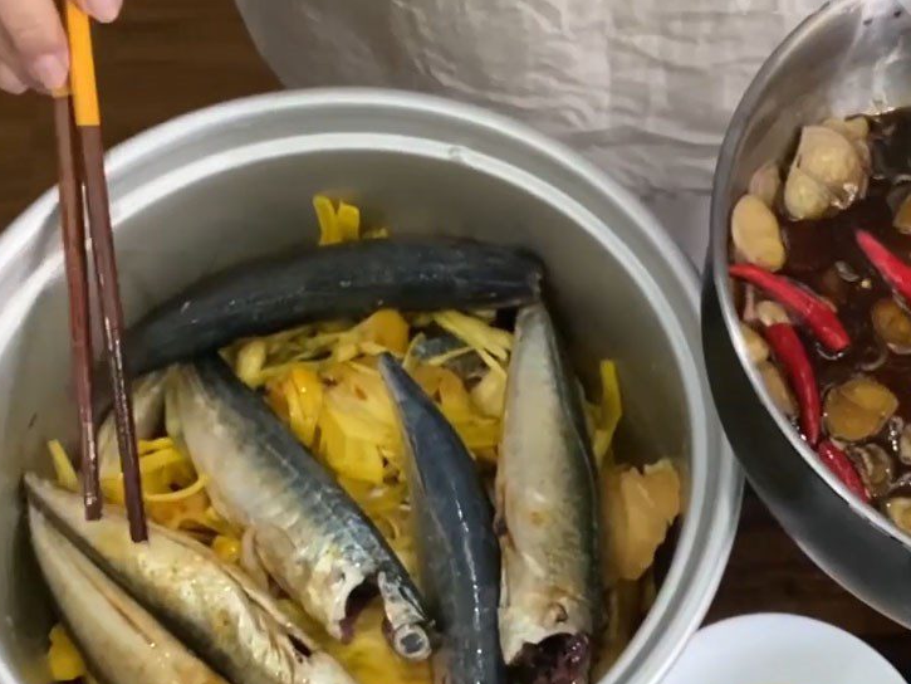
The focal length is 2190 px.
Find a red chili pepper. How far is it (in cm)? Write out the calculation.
Pixel: (798, 303)
Endpoints: (738, 263), (850, 342)
Size in the image = sqrt((850 - 738)^2 + (342 - 263)^2) = 137 px
Actual size: about 3.8 cm
Distance = focal length * actual size / size in the image = 2190 * 3.8 / 137 = 60.7 cm
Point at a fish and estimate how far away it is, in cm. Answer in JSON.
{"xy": [548, 526], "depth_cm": 67.8}
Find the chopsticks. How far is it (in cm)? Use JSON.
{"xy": [73, 205], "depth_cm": 65.5}
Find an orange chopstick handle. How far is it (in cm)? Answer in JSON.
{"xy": [82, 67], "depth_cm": 62.7}
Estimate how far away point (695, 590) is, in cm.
62.1
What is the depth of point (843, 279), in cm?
62.0
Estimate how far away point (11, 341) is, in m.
0.690
